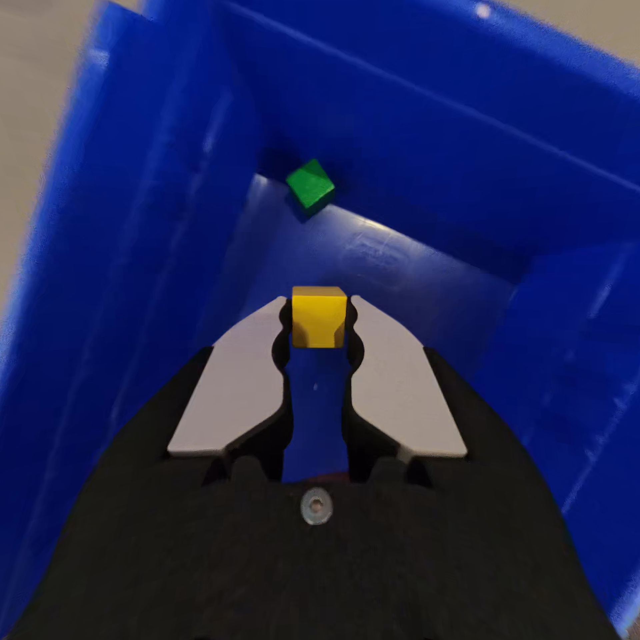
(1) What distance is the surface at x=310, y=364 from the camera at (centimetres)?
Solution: 18.3 cm.
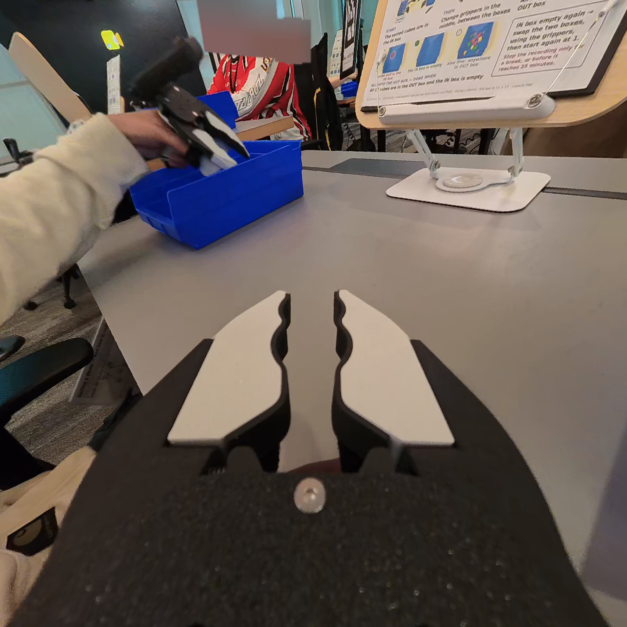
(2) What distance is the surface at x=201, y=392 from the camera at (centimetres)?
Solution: 7.4 cm.
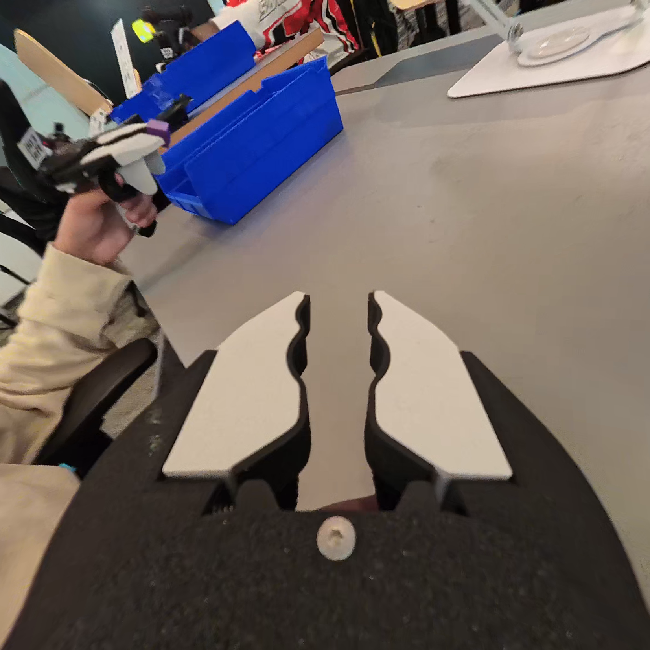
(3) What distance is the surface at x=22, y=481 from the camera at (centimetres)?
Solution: 31.3 cm.
